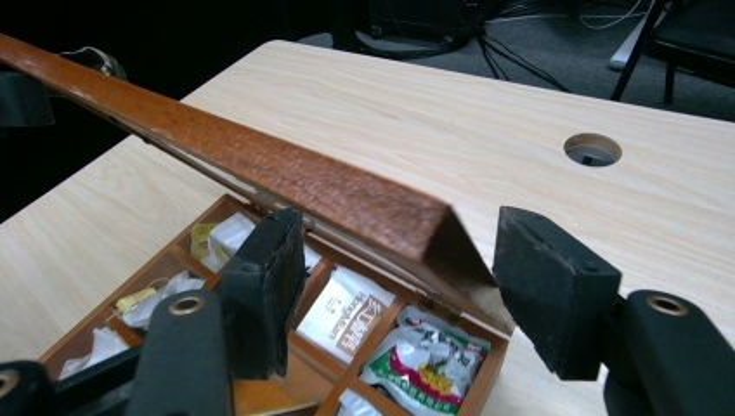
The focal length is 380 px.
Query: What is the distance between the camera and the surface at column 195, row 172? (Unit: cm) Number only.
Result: 44.8
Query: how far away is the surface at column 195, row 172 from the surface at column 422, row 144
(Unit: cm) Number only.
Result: 26.9
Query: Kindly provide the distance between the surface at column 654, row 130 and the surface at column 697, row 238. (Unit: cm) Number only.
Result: 12.8
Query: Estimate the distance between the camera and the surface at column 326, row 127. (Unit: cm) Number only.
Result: 46.0
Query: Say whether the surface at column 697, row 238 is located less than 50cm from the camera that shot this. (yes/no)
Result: yes
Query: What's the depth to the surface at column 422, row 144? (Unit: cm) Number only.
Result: 40.8
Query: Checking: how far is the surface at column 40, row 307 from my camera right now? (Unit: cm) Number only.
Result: 35.4
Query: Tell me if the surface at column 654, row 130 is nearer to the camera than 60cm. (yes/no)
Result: yes
